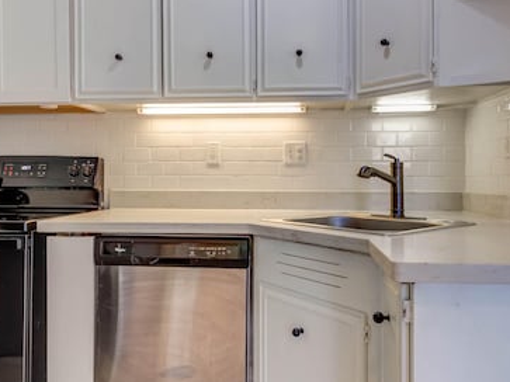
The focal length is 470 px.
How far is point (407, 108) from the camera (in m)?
2.18
